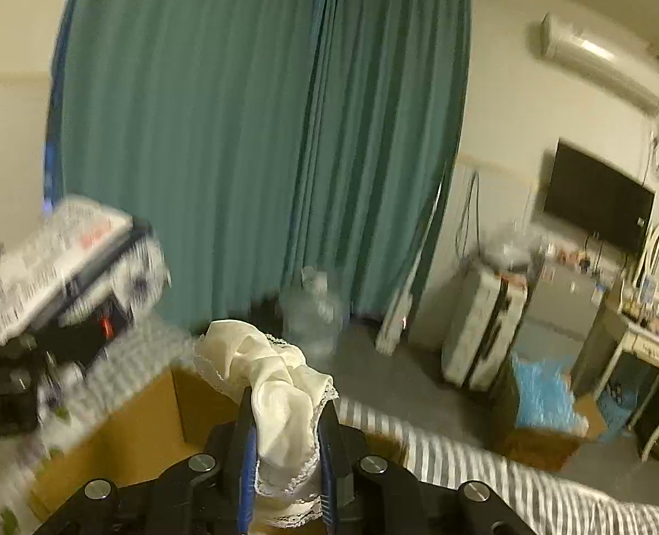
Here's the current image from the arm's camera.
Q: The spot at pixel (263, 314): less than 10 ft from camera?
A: yep
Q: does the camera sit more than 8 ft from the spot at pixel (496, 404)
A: nope
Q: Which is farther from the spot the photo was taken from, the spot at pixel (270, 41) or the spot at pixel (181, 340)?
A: the spot at pixel (270, 41)
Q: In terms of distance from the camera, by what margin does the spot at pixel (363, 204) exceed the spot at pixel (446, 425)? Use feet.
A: 2.2 ft
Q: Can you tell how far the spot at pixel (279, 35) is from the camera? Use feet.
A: 4.8 ft
